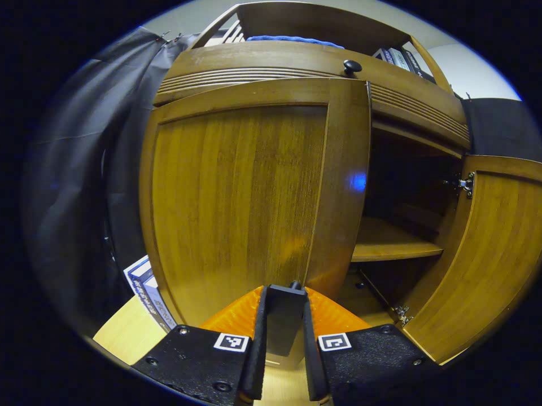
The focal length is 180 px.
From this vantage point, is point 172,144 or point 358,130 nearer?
point 358,130

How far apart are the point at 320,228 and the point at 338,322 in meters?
0.07

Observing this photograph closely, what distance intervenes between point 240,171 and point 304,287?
10.8 cm

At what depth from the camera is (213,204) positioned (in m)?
0.14

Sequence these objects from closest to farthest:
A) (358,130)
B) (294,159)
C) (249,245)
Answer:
(358,130) → (294,159) → (249,245)

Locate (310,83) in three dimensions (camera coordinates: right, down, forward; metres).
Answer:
(0.024, -0.090, 0.092)

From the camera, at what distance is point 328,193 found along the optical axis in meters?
0.11

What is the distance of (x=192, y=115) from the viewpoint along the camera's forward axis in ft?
0.39

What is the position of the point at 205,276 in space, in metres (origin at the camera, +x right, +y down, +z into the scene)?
(-0.063, 0.078, 0.151)

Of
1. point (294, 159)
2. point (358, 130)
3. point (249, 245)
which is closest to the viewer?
point (358, 130)

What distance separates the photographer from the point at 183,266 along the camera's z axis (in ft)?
0.51

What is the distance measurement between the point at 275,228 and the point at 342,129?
0.09 m

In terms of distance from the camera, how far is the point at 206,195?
13.5 cm

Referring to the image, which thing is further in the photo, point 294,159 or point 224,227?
point 224,227

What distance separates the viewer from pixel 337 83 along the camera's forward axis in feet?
0.29

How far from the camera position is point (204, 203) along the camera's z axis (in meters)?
0.14

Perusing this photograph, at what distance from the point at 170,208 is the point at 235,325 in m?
0.12

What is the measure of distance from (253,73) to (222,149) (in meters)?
0.09

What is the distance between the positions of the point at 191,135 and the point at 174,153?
0.02 meters

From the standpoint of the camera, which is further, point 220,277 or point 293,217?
point 220,277

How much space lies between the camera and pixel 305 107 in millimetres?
102

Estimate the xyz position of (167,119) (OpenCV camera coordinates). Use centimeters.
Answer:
(-9.3, -8.4, 12.5)

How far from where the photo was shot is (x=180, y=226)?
14.7 cm
